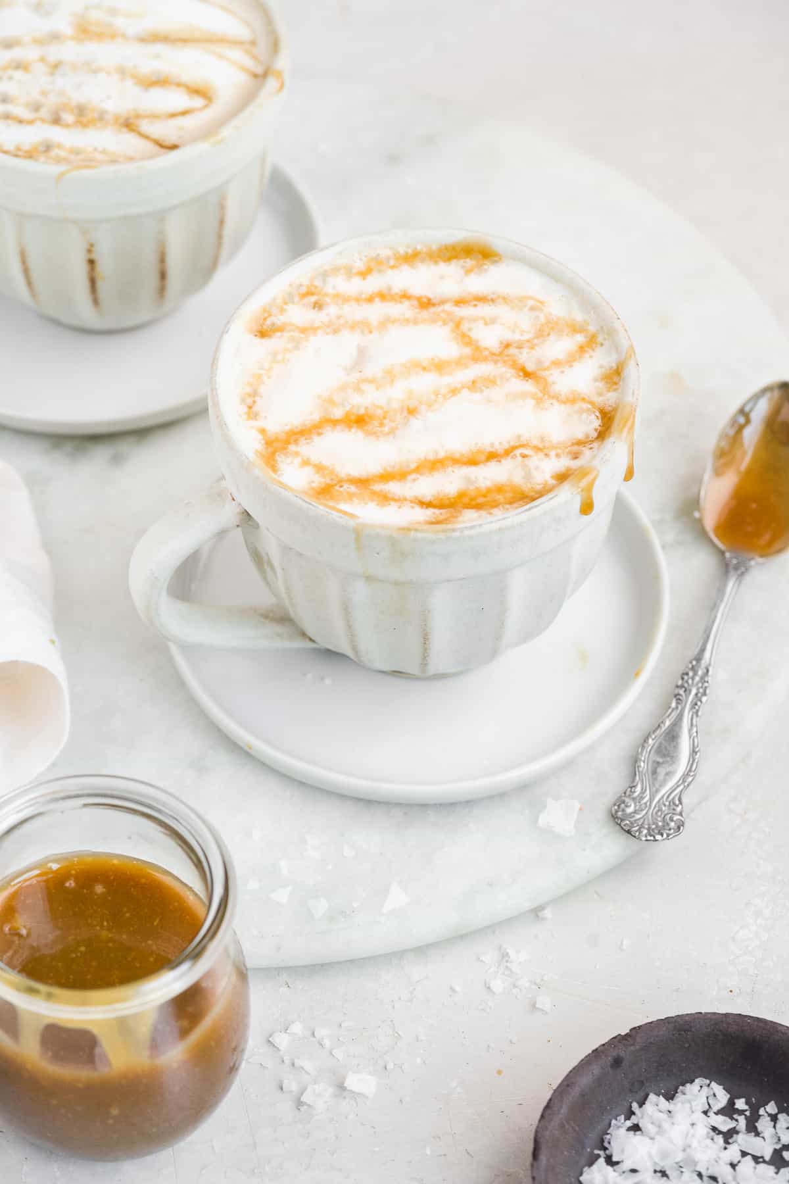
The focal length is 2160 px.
Looking at the mug rim located at (425, 237), how wide is it? (Unit: centimeters) Just the number.
=> 10.9
Looking at the white ceramic mug located at (375, 560), how wide is it? (Unit: centimeters) Just the number.
=> 11.8
How far from the camera would you say the white ceramic mug located at (375, 560) is? (Unit: centimeters) Just the number.
=> 50.4
Please give distance of the mug rim located at (425, 237) from the round saucer plate located at (436, 714). (Unit: centimeters) Just the number.
=> 12.5
